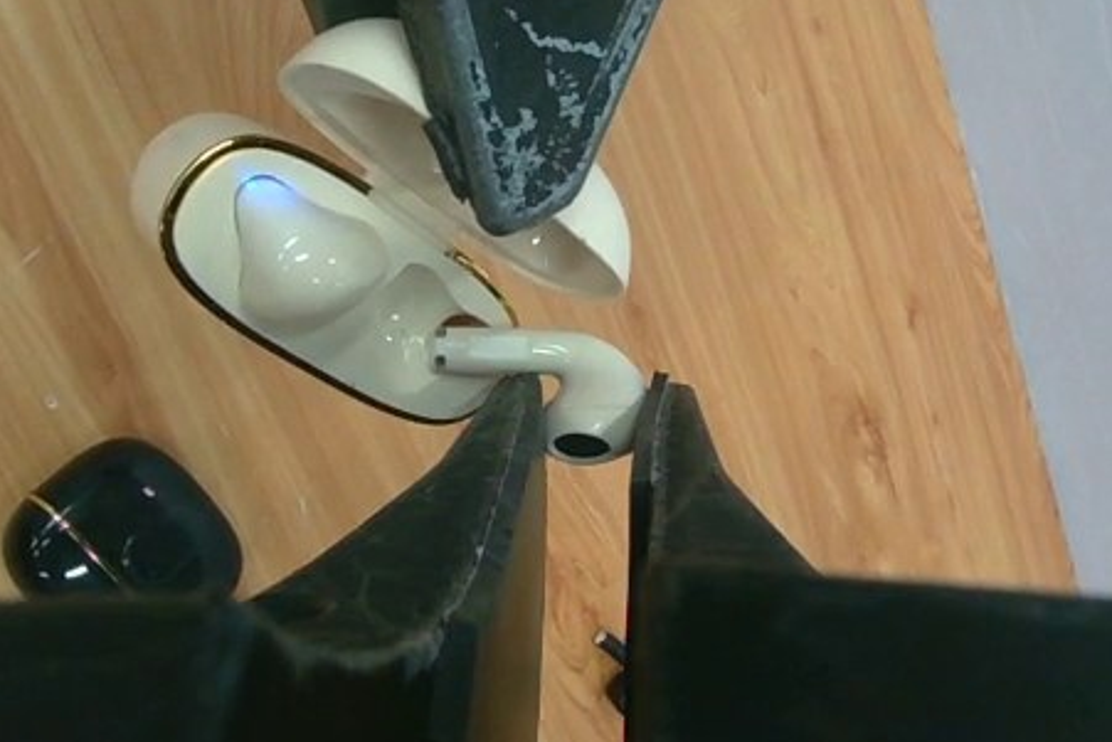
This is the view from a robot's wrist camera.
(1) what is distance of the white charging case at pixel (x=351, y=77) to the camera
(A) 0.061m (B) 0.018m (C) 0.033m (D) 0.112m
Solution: D
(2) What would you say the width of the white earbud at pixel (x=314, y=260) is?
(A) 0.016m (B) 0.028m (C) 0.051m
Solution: A
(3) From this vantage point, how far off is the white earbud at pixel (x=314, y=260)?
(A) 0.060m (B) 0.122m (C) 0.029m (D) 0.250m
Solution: B
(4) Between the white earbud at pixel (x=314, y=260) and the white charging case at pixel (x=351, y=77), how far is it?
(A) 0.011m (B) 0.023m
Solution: B
